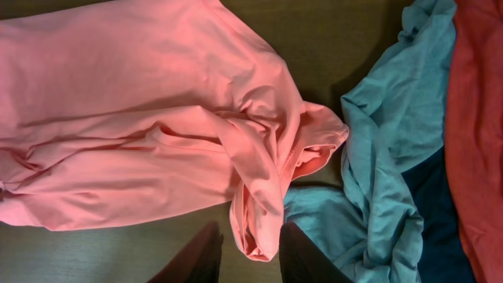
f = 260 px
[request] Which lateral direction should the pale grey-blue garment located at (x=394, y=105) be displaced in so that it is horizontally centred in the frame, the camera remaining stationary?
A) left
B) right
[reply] A
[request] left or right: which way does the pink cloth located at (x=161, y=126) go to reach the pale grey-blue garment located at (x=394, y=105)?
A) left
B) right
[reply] B
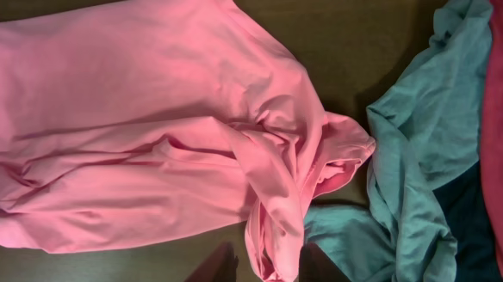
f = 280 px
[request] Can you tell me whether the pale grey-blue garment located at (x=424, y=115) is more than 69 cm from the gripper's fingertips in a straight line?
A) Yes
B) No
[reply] B
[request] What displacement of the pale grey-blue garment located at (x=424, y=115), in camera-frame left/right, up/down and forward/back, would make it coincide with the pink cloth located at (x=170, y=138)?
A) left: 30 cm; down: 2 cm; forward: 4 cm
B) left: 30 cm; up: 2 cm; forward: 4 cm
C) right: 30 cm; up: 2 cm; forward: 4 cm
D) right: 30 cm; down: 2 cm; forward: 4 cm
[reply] A
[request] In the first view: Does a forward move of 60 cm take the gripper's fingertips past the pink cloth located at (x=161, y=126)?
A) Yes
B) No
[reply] A
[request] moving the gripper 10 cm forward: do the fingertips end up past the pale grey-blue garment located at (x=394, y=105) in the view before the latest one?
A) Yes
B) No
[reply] B
